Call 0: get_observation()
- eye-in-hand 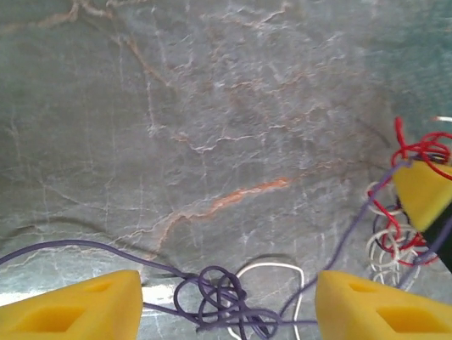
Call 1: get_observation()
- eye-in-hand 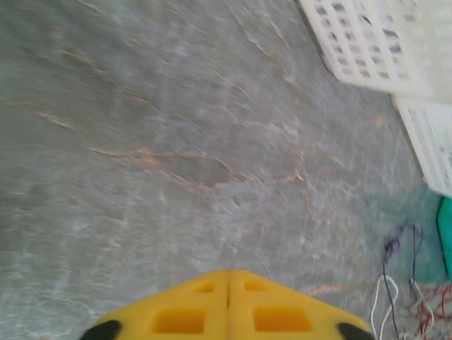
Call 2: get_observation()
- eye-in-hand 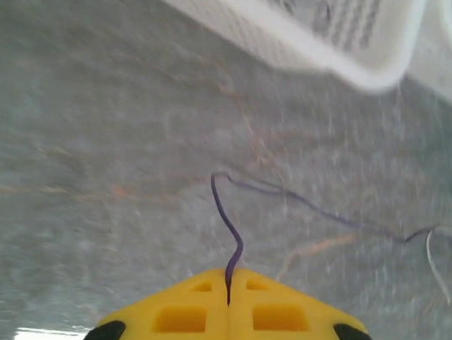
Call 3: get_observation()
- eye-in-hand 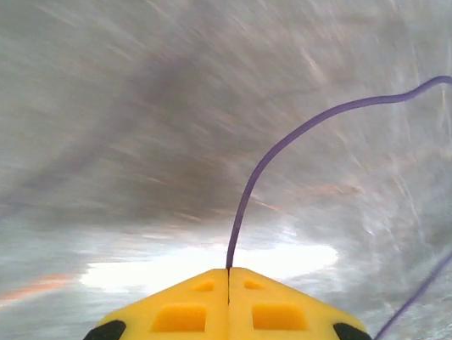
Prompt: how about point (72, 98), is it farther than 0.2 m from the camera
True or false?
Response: false

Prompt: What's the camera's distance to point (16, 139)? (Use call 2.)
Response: 0.216 m

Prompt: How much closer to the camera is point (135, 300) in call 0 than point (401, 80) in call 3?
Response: 0.025 m

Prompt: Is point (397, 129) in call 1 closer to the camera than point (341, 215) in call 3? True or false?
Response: false

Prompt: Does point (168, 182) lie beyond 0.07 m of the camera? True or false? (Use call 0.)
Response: true

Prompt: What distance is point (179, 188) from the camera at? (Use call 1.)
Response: 0.172 m

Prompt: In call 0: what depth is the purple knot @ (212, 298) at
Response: 0.169 m

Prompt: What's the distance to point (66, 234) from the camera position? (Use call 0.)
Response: 0.127 m

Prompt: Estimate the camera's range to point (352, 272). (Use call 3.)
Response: 0.133 m

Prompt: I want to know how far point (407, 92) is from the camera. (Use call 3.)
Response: 0.117 m

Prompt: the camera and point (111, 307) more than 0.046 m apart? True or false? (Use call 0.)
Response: true

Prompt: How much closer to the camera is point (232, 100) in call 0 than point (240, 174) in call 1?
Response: 0.039 m

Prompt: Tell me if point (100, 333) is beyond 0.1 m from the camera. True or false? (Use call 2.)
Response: false

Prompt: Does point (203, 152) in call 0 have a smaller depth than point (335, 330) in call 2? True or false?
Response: false

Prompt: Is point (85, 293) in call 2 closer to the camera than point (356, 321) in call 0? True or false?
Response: false

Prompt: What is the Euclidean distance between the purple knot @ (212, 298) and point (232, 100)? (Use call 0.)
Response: 0.099 m

